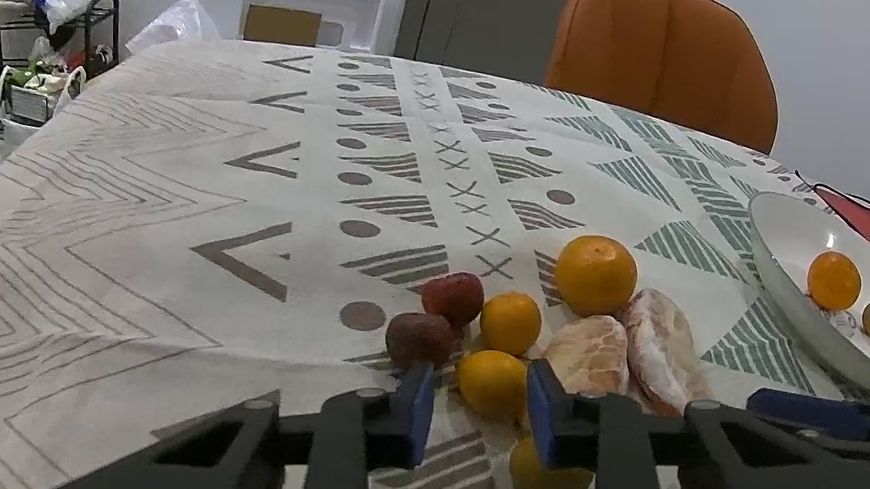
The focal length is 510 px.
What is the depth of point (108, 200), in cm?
19.6
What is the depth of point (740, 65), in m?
0.765
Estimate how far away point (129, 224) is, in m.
0.189
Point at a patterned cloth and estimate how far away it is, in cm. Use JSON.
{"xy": [218, 229], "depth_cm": 20.3}
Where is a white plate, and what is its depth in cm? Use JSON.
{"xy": [793, 233], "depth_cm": 34.5}
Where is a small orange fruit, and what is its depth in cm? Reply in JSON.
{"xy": [598, 270], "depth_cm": 22.1}
